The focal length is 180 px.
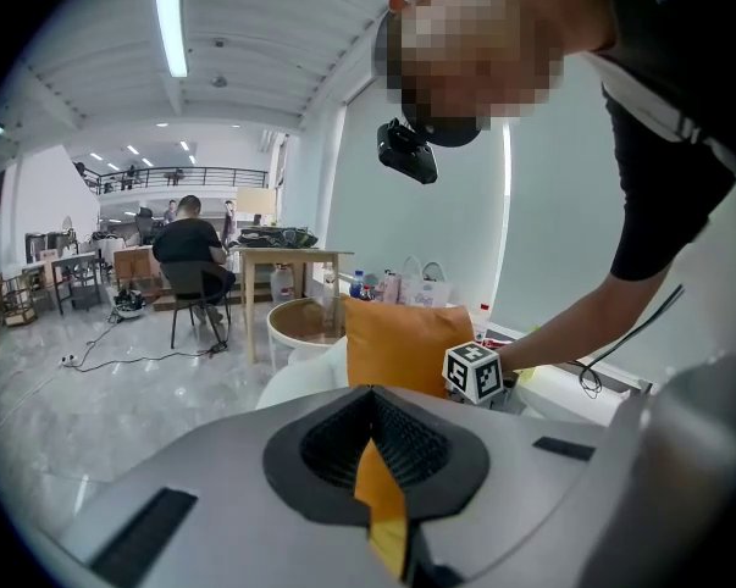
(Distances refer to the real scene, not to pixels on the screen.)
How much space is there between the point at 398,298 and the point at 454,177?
749mm

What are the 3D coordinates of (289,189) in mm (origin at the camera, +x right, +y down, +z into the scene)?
(-1346, -1801, 2796)

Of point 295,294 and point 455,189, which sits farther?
point 295,294

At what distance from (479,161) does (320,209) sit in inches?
63.02

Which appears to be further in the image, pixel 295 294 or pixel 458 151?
pixel 295 294

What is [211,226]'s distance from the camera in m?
1.026

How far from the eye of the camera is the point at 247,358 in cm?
111.7

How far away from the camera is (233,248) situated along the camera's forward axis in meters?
0.848

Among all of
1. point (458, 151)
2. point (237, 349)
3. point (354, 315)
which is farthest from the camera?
point (237, 349)

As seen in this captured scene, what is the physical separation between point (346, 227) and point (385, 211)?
1.762 ft

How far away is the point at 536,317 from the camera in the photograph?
2.005 ft

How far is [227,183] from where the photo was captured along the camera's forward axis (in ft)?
13.952

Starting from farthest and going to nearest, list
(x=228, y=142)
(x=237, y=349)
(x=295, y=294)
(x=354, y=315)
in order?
(x=228, y=142) → (x=295, y=294) → (x=237, y=349) → (x=354, y=315)

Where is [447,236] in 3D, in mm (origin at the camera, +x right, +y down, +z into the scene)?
(431, -315, 933)

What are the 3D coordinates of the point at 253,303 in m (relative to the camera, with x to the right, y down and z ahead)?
(-0.700, 0.057, 1.023)

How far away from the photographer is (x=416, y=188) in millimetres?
1042

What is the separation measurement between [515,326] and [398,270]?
0.788 m

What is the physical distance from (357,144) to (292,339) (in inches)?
71.37

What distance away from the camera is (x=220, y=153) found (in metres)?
3.779

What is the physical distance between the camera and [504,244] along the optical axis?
27.38 inches

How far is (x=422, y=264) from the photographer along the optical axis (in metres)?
1.094

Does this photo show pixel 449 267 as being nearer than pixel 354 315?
No

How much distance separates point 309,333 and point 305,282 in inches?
55.76
